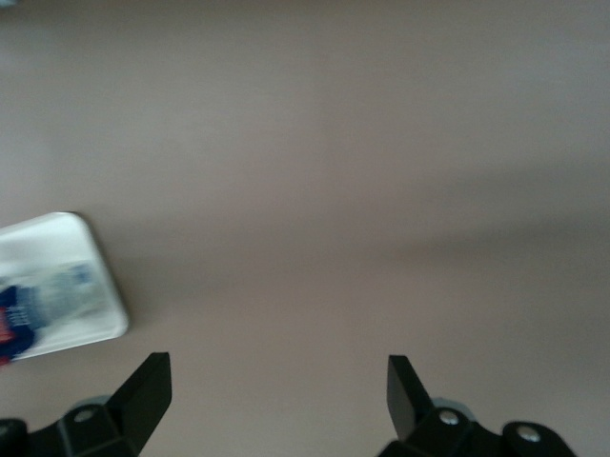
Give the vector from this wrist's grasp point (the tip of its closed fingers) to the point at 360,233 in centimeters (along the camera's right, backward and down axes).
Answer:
(8.6, -35.9, -5.4)

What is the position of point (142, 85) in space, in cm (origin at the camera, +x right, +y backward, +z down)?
(-22.8, -50.6, -20.0)

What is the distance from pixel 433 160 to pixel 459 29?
0.520 feet

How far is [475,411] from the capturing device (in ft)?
1.886

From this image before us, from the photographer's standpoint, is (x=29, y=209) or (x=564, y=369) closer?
(x=564, y=369)

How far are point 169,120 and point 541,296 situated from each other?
1.901 feet

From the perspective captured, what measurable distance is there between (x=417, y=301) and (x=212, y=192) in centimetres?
33.8

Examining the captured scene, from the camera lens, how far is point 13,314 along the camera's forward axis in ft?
1.742

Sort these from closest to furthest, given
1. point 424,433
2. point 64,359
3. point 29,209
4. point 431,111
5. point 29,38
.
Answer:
point 424,433
point 431,111
point 29,38
point 29,209
point 64,359

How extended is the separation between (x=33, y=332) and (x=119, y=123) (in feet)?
1.104

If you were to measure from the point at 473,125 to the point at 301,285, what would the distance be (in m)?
0.321

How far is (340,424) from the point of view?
1.996 ft

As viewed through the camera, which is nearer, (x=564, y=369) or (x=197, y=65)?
(x=197, y=65)

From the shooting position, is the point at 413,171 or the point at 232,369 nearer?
the point at 413,171

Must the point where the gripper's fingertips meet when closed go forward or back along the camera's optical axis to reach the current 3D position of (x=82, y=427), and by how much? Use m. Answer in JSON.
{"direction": "back", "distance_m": 0.063}

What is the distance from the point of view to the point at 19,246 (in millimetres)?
593

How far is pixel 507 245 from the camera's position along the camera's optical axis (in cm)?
50.3

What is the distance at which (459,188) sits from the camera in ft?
1.611

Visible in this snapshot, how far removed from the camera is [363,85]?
0.473 m

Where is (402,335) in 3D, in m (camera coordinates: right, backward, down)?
(0.144, -0.555, 0.160)

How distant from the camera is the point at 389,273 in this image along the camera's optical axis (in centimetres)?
53.3

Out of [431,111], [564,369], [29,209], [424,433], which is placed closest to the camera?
[424,433]

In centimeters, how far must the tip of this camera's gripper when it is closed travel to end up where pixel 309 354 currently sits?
44.0

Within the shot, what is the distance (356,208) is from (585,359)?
401 mm

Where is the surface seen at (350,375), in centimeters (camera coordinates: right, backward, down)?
(6.8, -58.3, 23.1)

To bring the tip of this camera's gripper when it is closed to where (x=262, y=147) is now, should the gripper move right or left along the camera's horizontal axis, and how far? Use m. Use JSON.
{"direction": "left", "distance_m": 0.051}

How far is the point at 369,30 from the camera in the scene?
1.496 feet
